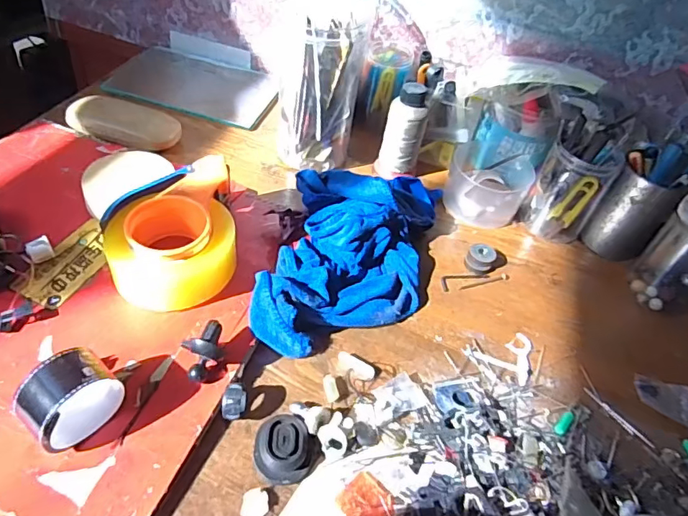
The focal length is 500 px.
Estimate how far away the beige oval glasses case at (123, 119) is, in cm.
67.4
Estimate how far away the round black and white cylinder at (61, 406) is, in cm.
36.9
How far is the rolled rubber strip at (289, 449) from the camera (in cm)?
38.6
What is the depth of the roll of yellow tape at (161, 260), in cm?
48.6
